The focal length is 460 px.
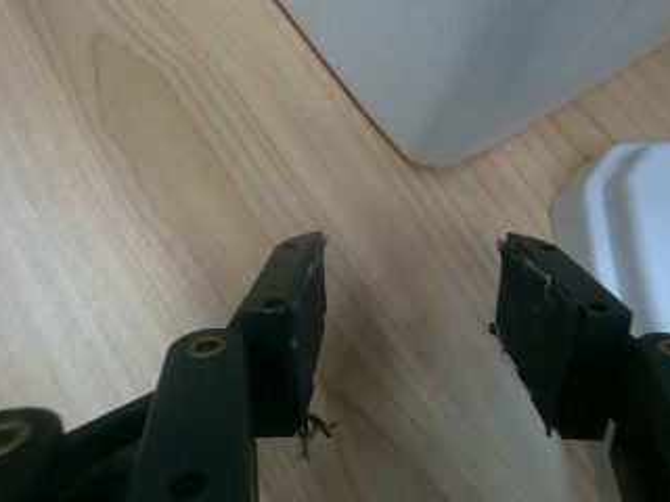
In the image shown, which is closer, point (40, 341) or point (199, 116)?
point (40, 341)

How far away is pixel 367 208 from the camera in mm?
135

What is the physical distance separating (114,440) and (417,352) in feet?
0.260

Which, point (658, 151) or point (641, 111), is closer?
point (658, 151)

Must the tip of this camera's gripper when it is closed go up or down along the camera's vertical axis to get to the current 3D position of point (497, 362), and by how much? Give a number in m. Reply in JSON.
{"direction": "down", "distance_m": 0.025}

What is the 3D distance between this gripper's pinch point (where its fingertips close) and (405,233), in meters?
0.025

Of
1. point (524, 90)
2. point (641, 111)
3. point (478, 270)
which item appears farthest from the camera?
point (641, 111)

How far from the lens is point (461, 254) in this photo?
133 mm

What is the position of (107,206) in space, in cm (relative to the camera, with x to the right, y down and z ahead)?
(-6.2, -1.2, 12.9)

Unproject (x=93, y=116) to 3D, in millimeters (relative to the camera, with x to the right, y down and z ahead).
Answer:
(-70, -39, 137)

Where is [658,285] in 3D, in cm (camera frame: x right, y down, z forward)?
(7.9, 0.8, 10.5)

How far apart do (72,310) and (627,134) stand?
0.181 meters

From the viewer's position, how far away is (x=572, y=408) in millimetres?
72

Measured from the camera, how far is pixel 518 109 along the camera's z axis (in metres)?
0.117

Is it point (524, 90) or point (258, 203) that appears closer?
point (524, 90)

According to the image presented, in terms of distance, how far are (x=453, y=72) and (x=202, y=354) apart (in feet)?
0.250

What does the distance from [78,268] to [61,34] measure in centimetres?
7.6

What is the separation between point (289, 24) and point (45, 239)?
3.91 inches

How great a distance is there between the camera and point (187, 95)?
141 mm

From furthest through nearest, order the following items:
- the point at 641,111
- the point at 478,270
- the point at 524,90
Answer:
1. the point at 641,111
2. the point at 478,270
3. the point at 524,90

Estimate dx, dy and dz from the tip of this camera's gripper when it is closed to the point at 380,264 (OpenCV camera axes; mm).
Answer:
(-4, -2, 19)

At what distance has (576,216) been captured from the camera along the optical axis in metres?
0.127

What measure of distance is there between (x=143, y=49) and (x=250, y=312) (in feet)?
0.370

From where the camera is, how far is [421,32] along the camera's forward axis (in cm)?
9.8

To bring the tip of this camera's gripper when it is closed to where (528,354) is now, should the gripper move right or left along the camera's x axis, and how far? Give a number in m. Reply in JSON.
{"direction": "right", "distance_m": 0.020}

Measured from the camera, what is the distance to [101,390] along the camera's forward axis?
11.4cm

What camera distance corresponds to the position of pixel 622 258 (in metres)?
0.113
